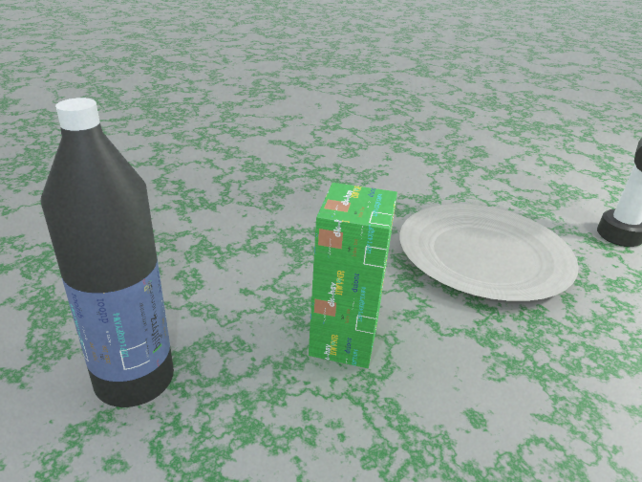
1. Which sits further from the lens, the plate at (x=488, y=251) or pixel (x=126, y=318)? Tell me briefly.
The plate at (x=488, y=251) lies farther out.
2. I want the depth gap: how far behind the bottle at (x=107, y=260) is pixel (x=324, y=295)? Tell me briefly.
It's 12.4 cm farther away.
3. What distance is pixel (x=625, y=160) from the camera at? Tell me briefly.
It's about 113.9 cm away.
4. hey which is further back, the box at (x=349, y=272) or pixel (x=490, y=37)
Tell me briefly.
I think pixel (x=490, y=37).
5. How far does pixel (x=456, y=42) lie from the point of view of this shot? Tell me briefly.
Maybe 200.5 cm.
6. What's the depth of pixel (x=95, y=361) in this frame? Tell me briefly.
That's 50.0 cm.
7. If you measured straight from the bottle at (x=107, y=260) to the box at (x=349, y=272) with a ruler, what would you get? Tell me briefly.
Roughly 23.4 cm.
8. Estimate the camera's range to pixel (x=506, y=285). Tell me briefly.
It's 73.8 cm away.
